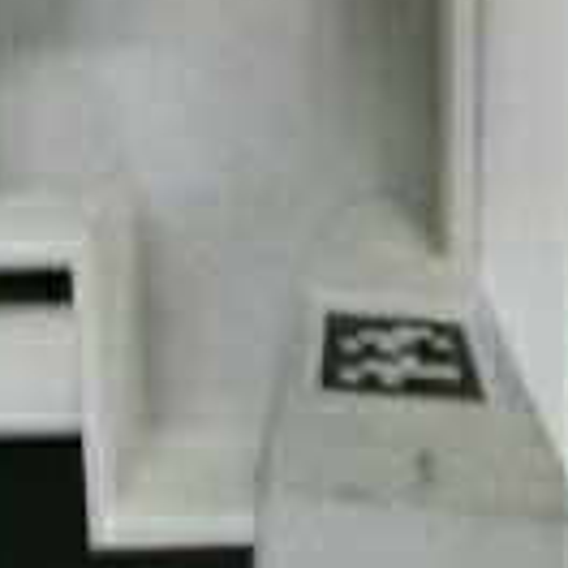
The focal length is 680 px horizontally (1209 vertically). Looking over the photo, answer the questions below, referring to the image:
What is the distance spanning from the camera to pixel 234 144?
0.478ft

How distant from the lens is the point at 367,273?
11.5 cm

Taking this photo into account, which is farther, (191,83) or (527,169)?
(191,83)

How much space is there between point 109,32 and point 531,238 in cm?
8.7

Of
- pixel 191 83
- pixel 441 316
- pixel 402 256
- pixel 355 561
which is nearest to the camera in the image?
pixel 355 561

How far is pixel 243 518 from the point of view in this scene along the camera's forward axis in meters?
0.13

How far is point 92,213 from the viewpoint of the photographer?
0.438 ft

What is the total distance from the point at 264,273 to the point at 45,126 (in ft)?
0.16

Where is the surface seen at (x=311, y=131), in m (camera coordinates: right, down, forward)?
(0.006, -0.018, 0.143)

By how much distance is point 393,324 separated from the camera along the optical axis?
0.10 meters

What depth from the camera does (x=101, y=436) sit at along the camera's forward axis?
0.13m

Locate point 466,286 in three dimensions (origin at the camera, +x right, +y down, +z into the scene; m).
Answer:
(0.031, 0.000, 0.111)

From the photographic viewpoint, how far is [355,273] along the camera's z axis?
4.50 inches

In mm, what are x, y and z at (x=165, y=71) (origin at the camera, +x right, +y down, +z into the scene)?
(-24, -25, 145)

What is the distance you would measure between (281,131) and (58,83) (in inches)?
1.82

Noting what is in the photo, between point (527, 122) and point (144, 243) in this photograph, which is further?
point (144, 243)

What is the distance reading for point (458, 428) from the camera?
0.242 ft

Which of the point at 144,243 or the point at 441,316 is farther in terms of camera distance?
the point at 144,243

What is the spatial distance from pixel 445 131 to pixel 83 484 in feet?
0.31

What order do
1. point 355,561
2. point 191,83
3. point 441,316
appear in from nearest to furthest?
point 355,561 → point 441,316 → point 191,83

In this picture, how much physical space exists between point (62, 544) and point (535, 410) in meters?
0.12

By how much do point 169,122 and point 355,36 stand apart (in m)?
0.04

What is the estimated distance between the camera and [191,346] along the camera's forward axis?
0.503ft
